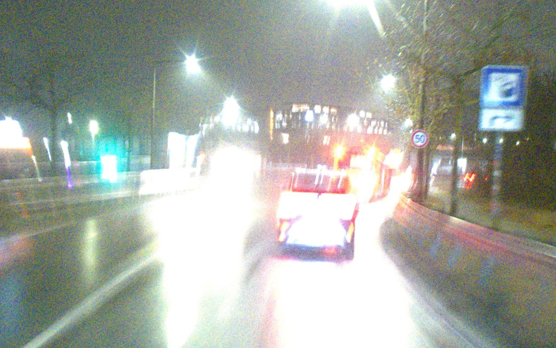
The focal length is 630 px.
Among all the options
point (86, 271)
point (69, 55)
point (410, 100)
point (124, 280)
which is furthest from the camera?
point (69, 55)

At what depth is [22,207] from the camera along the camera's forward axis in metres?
21.5

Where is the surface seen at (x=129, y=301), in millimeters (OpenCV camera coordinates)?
(-1782, 1455, 7532)

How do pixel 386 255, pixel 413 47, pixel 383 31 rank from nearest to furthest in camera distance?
pixel 386 255 < pixel 383 31 < pixel 413 47

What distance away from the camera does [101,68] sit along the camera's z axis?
25.7 meters

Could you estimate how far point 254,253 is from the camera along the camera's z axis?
12321 mm

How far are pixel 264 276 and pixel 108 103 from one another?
100 feet

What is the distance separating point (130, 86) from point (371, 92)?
1772 centimetres

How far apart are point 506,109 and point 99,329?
6.59 m

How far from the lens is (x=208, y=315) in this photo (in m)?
6.96

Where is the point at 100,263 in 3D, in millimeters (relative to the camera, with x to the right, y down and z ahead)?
(-2886, 1384, 10170)

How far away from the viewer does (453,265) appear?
1043 cm

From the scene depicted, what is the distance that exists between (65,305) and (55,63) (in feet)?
67.2

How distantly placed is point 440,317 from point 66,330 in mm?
4002

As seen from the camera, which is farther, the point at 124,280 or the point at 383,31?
the point at 383,31

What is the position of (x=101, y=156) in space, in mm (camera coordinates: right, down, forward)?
(-22156, -2042, 78598)

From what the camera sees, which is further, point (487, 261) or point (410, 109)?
point (410, 109)

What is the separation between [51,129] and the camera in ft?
82.4

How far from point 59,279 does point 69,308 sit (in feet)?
6.43

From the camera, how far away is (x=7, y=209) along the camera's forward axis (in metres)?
20.1

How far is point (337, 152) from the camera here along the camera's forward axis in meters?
37.2

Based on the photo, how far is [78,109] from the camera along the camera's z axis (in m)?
25.8

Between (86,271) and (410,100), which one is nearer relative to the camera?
(86,271)
